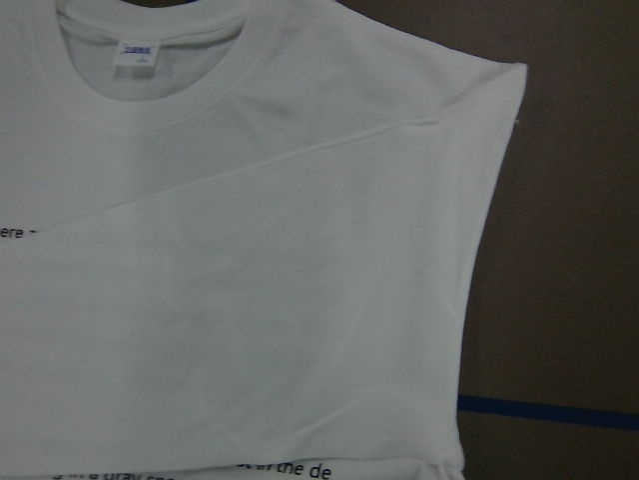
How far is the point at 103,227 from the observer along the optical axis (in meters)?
0.323

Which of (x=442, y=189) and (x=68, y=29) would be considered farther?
(x=68, y=29)

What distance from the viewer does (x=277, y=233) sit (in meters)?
0.315

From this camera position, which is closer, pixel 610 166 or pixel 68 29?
pixel 610 166

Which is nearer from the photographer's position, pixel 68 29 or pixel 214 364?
pixel 214 364

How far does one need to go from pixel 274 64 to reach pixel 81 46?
0.146 m

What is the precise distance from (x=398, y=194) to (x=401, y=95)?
70 mm

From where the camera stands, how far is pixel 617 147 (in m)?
0.308

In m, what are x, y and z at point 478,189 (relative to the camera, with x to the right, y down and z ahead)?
(0.106, -0.033, 0.309)

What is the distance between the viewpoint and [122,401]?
30.8cm

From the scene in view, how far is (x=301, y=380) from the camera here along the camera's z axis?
300 millimetres

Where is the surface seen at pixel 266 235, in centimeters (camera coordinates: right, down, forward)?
(-3.7, -0.2, 31.5)

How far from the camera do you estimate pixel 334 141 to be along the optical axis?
320 millimetres

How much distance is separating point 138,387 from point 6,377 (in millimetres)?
94

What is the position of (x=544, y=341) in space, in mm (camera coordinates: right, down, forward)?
(144, 66, 297)

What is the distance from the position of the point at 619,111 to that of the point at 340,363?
25.2 cm

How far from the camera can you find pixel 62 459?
305 mm

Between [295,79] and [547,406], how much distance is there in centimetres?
27.4

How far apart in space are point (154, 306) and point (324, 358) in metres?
0.121

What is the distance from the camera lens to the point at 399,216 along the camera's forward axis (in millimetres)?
310

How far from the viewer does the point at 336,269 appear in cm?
30.9
